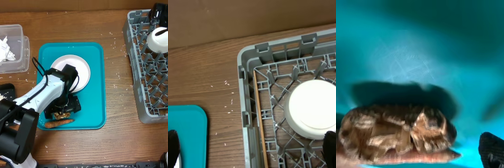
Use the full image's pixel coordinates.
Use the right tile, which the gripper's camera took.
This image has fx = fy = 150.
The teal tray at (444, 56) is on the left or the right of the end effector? Right
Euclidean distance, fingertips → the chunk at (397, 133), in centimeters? 0.8 cm
